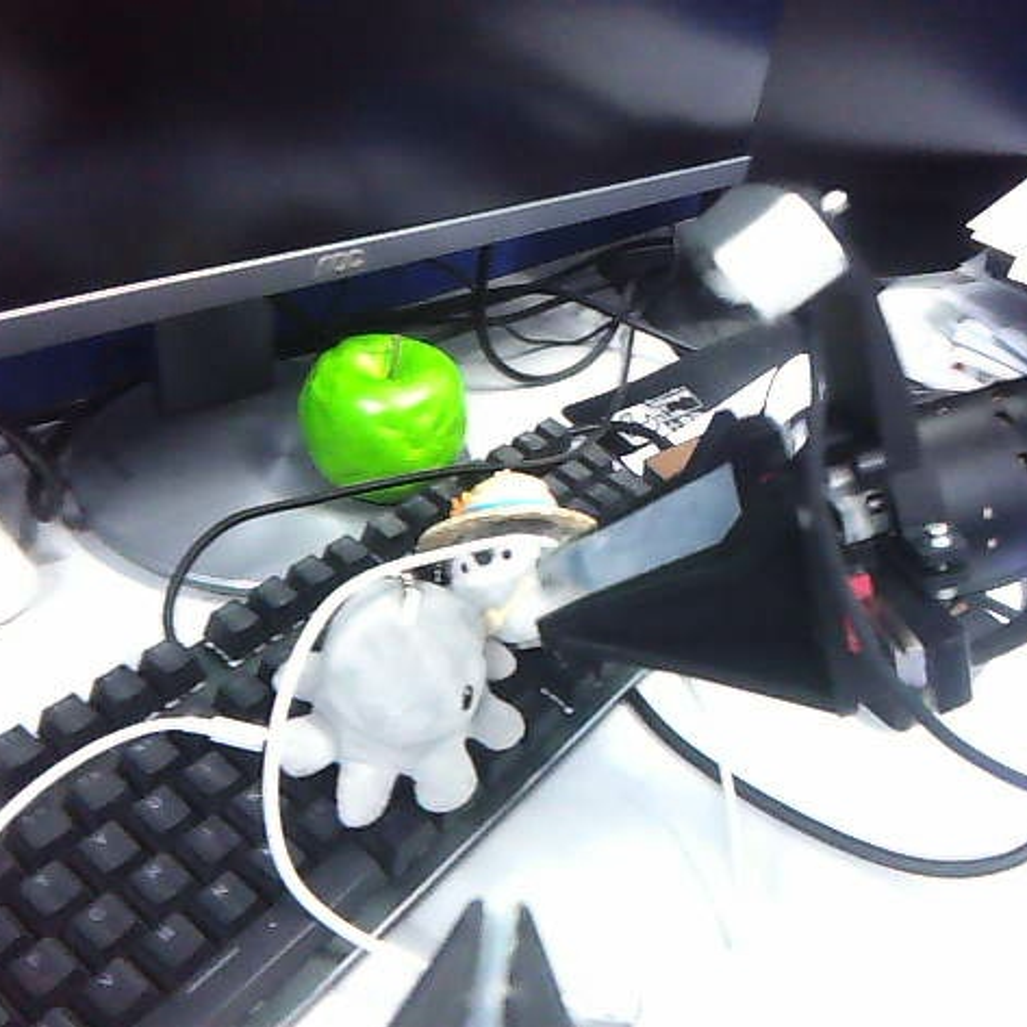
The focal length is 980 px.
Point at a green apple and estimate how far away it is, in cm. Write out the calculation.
Location: (385, 411)
Edges: (300, 420), (465, 389)
Size in the image = √((465 − 300)² + (420 − 389)²) = 168 px
Actual size ≈ 7.9 cm
Depth = focal length × actual size / size in the image = 980 × 7.9 / 168 = 46.1 cm
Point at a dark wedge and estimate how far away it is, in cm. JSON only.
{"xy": [559, 611], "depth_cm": 28.4}
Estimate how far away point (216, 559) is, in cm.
45.3
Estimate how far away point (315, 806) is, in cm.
33.2
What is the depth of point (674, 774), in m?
0.414
